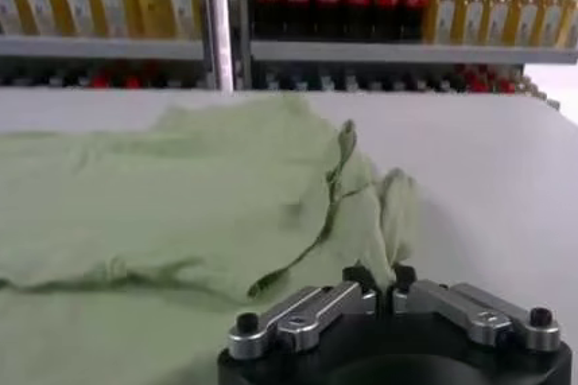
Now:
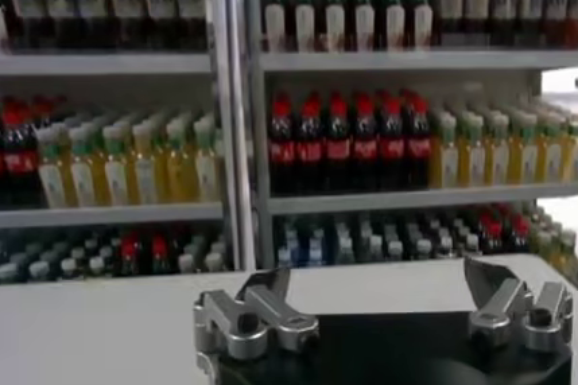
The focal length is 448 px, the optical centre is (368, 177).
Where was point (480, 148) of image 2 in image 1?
[478, 3]
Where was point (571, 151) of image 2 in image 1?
[570, 15]
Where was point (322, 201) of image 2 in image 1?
[309, 47]
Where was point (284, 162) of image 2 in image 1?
[270, 0]
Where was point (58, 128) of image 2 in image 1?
out of view
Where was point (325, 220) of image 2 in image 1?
[309, 73]
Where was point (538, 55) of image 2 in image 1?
out of view
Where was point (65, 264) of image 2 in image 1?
hidden
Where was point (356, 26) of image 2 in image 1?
out of view
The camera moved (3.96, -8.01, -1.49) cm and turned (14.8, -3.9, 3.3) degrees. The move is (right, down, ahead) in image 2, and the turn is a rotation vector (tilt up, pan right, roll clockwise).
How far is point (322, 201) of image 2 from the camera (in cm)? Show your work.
Match in image 1: (309, 47)
Lens distortion: small
Corrected for the turn = (309, 47) rotated by (-14.8, 3.9, -3.3) degrees = (338, 169)
Disparity in y = 169 - 201 = -32 px
Pixels from centre = 169 - 177 = -8 px
Depth = (focal length · move down - pixels from centre · move ahead) / disparity = (448 · (-8.01) - (-8) · (-1.49)) / (-32) = (-3588.48 - 11.92) / (-32) = -3600.4 / (-32) = 112.5 cm
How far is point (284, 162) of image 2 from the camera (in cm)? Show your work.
Match in image 1: (270, 0)
Lens distortion: small
Corrected for the turn = (270, 0) rotated by (-14.8, 3.9, -3.3) degrees = (301, 130)
Disparity in y = 130 - 162 = -32 px
Pixels from centre = 130 - 177 = -47 px
Depth = (focal length · move down - pixels from centre · move ahead) / disparity = (448 · (-8.01) - (-47) · (-1.49)) / (-32) = (-3588.48 - 70.03) / (-32) = -3658.51 / (-32) = 114.3 cm
